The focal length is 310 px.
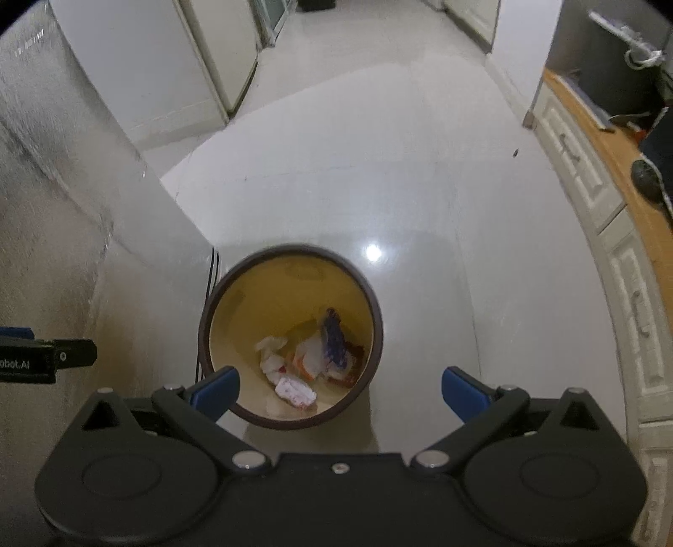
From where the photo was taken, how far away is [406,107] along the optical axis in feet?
3.017

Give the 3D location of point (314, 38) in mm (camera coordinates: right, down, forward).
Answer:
(-157, -1331, 1238)

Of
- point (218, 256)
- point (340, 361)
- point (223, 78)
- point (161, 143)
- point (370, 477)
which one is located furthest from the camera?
point (161, 143)

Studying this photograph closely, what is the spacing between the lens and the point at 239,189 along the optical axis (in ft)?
2.740

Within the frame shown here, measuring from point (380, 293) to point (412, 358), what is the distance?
158 millimetres

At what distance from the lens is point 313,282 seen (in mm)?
505

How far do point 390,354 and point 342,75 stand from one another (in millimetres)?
1073

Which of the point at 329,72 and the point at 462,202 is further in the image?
the point at 329,72

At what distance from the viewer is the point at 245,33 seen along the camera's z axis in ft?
3.112

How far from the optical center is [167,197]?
51.7 centimetres

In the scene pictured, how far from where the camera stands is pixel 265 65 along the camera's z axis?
114.6 cm

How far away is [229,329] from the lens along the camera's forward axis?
0.465 m

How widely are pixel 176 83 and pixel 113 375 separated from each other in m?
0.932

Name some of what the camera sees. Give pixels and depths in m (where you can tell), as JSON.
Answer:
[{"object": "trash", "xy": [307, 362], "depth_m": 0.599}, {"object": "round bin", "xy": [290, 269], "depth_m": 0.475}, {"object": "wooden worktop", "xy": [606, 139]}]

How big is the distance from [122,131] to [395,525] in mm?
573

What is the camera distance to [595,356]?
1.855 feet

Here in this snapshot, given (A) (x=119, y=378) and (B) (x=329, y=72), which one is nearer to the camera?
(A) (x=119, y=378)

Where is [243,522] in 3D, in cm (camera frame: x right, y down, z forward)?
(-1.6, 3.7, 3.8)
